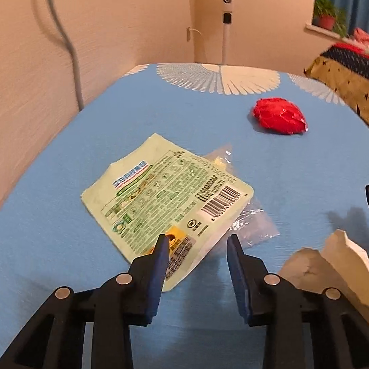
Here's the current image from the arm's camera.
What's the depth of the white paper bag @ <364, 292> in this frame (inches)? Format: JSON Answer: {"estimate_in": 1.9}
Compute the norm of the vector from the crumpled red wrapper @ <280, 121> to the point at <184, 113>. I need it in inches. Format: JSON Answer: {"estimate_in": 4.9}
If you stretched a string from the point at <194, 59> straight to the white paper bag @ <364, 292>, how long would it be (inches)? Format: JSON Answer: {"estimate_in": 60.1}
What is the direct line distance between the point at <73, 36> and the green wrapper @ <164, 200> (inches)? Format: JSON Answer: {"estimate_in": 10.6}
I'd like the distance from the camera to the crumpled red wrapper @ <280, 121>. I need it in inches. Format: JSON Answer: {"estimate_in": 8.9}
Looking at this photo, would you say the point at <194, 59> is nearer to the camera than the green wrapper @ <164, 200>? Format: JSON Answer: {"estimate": false}
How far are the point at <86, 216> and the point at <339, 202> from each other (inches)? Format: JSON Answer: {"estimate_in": 9.0}
